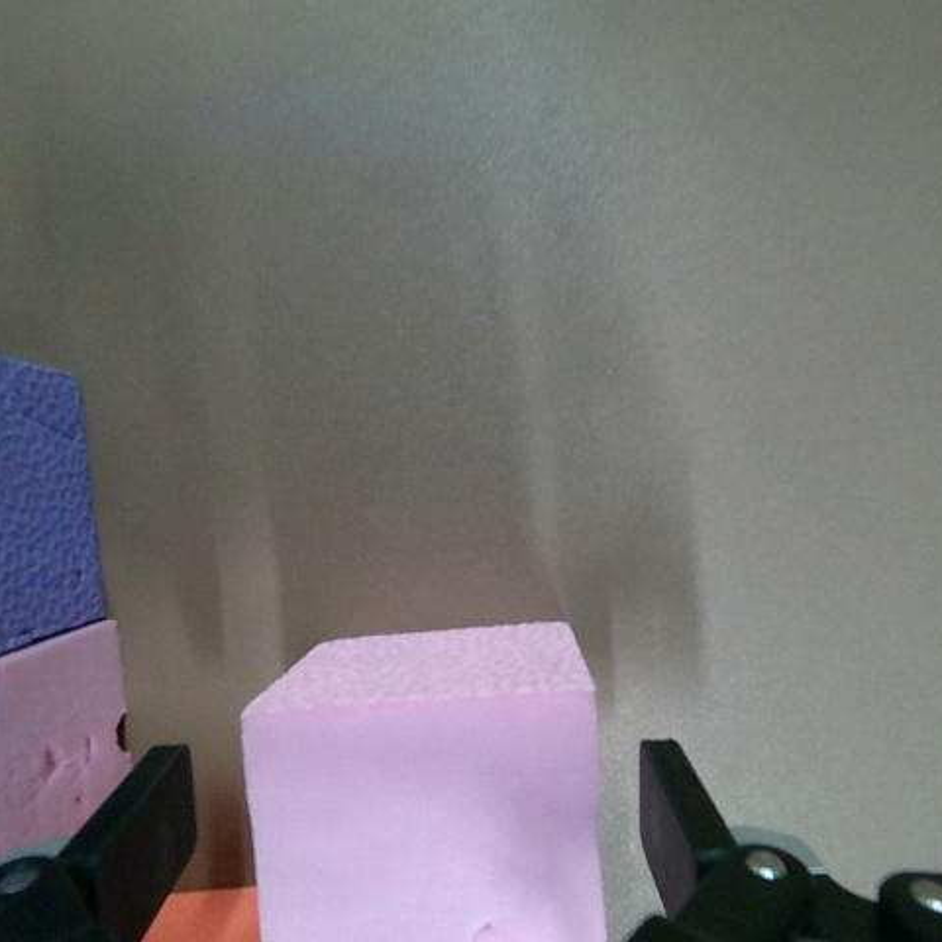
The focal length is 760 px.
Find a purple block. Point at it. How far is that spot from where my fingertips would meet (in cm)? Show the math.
Where the fingertips would meet: pixel (417, 750), depth ≈ 16.4 cm
Purple block: pixel (420, 766), depth ≈ 12.4 cm
Forward = object depth − fingertip depth = 12.4 − 16.4 = -4.0 cm
Right of the fingertips ≈ 0.3 cm
Down from the fingertips ≈ -1.2 cm
Distance = √(forward² + right² + down²) = √((-4.0)² + 0.3² + (-1.2)²) = 4.2 cm
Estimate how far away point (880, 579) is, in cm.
17.9
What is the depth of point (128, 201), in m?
0.190
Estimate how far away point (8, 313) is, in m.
0.192
